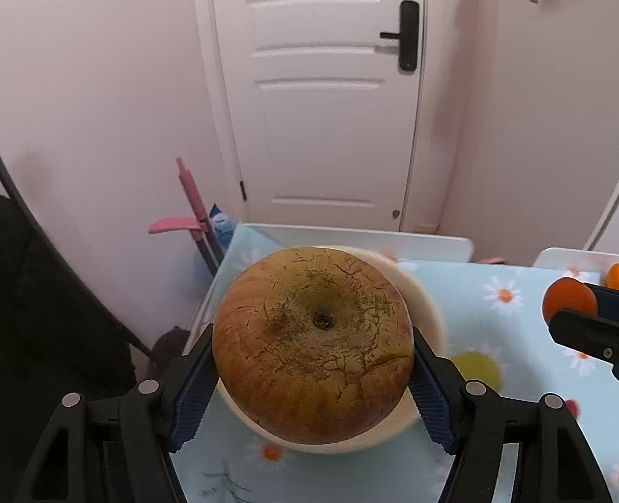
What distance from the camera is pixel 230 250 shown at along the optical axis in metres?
0.287

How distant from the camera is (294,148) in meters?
1.161

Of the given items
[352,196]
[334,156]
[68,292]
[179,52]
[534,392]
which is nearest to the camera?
[534,392]

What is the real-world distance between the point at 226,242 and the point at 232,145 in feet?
1.764

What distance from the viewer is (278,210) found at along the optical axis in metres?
1.412

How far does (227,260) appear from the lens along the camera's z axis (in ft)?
0.917

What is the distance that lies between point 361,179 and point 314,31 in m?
0.651

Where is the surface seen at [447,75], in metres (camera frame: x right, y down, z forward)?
(0.496, -0.639, 0.827)

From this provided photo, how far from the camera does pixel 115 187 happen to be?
615mm

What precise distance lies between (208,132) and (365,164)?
0.657 m

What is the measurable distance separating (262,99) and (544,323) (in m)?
1.119

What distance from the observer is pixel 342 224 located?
1.422 m

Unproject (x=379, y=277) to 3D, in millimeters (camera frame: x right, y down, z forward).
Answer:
(24, 9, 96)

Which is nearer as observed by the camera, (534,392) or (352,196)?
(534,392)

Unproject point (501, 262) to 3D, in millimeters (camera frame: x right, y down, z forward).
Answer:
(495, 29, 635)

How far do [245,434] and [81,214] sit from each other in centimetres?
60.2

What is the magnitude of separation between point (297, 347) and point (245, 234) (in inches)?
9.65

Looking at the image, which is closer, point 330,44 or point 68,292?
point 68,292

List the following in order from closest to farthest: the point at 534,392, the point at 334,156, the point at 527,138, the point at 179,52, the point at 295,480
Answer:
the point at 295,480
the point at 534,392
the point at 527,138
the point at 179,52
the point at 334,156

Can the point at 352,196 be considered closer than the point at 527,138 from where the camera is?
No

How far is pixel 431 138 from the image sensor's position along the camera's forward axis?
102.6cm

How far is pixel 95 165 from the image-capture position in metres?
0.531

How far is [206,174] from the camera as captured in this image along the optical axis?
43.30 inches
